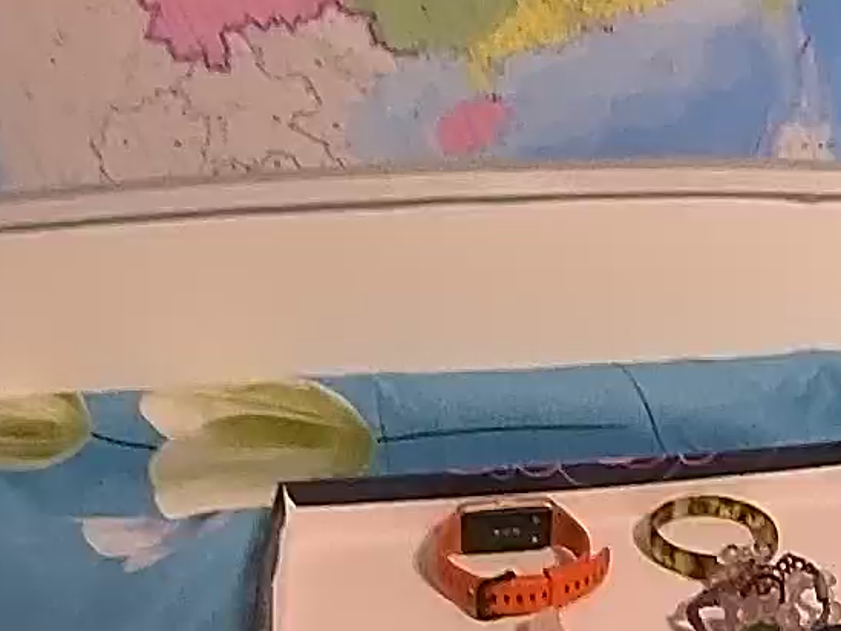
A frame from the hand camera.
Tell me if the orange watch would slide into a 2 inches opening without touching the sides. (Y/N) Answer: N
